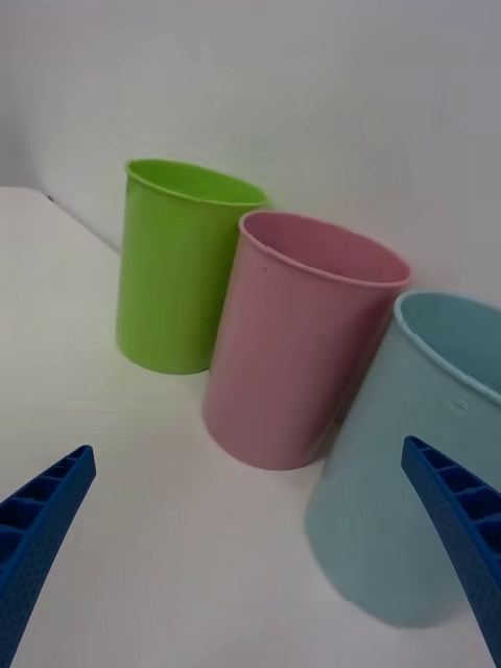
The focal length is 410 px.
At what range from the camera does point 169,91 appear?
1.933ft

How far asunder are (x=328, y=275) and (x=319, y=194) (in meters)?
0.201

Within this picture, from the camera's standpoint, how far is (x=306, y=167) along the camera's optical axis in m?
0.471

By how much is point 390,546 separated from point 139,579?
0.185 meters

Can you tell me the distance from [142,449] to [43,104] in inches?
31.98

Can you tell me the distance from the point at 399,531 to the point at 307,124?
1.357 ft

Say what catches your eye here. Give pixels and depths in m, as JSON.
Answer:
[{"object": "pink bin", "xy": [297, 355], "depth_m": 0.348}]

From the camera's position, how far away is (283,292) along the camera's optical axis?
0.325 meters

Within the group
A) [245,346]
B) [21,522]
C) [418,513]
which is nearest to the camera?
[21,522]

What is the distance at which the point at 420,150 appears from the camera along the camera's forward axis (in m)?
0.384

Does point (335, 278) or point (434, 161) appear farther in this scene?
point (434, 161)

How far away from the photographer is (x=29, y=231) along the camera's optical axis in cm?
76.4

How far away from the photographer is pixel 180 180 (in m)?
0.532

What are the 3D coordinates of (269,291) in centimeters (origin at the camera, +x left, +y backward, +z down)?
(-1.9, -33.3, -3.7)

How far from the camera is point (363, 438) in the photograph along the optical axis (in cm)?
29.9

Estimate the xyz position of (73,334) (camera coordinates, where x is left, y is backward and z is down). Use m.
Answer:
(0.225, -0.533, -0.003)

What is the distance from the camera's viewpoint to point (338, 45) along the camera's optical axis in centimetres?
41.2

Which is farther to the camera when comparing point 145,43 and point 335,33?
point 145,43
